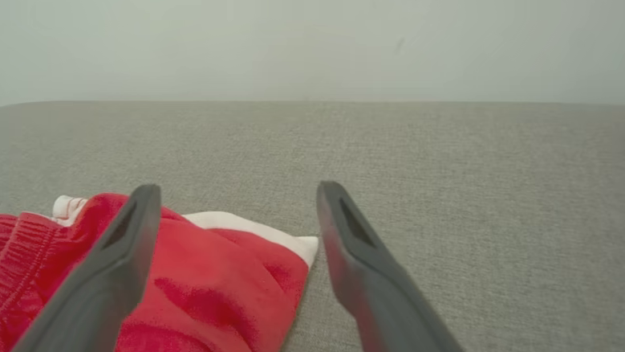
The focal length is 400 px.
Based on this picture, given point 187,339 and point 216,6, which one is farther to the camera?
point 216,6

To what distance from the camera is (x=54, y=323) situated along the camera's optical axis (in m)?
0.06

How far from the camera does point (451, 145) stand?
1.039 ft

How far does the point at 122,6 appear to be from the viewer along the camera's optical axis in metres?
0.55

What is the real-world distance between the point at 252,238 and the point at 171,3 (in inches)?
17.97

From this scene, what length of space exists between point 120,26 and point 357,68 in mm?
359

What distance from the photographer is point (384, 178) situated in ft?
0.94

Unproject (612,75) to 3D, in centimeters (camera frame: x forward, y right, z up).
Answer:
(46.7, 32.4, 10.9)

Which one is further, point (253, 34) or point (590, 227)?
point (253, 34)

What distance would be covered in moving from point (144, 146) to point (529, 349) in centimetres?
34.1

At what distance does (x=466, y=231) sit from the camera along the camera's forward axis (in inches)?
9.22

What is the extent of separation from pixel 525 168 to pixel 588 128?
0.08 meters

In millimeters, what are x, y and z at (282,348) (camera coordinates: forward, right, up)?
(184, -14, -82)

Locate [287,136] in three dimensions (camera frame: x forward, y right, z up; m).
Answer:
(0.357, -0.022, 0.036)

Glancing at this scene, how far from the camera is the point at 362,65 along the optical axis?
1.705 ft

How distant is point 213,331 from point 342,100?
0.45 metres

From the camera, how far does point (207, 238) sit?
0.605ft

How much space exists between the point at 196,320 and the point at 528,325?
0.472 ft

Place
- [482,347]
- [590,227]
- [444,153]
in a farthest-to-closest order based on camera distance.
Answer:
1. [444,153]
2. [590,227]
3. [482,347]

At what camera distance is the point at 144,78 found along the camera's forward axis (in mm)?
604

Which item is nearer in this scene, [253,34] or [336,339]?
[336,339]

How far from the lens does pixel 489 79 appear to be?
49.7cm

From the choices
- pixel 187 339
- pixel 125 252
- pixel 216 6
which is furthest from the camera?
pixel 216 6
